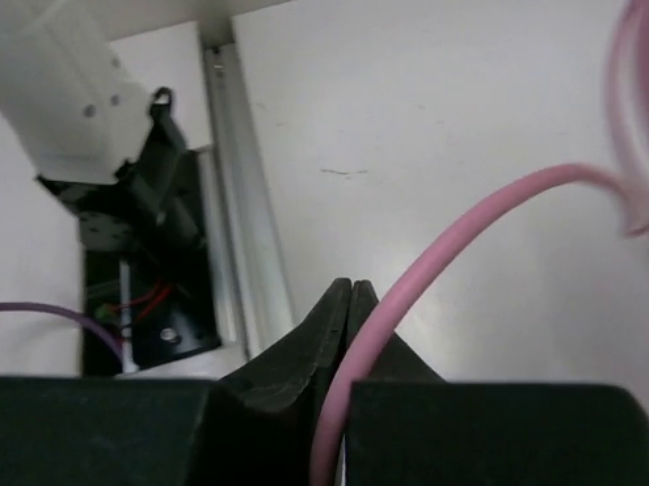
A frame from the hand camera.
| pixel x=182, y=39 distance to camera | 58.6cm |
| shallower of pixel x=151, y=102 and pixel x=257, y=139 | Pixel x=151, y=102 |
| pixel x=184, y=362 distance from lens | 40.2cm |
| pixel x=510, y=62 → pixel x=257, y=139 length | 26.7cm |
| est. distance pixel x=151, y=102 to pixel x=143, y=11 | 31.6cm |
